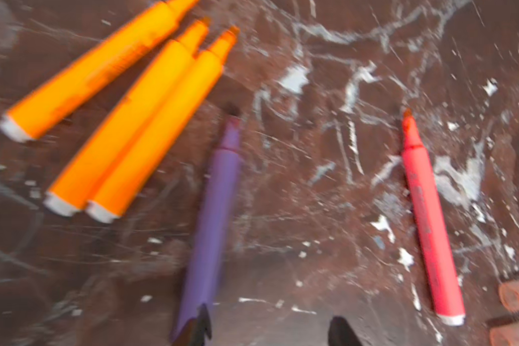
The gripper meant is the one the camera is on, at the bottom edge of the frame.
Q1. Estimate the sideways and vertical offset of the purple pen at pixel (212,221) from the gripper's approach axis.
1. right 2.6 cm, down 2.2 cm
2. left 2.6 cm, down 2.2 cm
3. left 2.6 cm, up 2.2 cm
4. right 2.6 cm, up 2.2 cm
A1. 2

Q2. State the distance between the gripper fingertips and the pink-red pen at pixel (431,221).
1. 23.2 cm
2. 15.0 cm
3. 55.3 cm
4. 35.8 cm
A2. 2

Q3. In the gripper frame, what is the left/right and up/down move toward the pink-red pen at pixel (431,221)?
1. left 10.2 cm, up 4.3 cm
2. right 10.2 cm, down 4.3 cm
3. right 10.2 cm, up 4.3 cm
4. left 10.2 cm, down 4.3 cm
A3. 2

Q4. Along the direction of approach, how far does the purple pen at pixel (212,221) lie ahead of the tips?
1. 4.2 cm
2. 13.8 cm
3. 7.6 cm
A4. 3

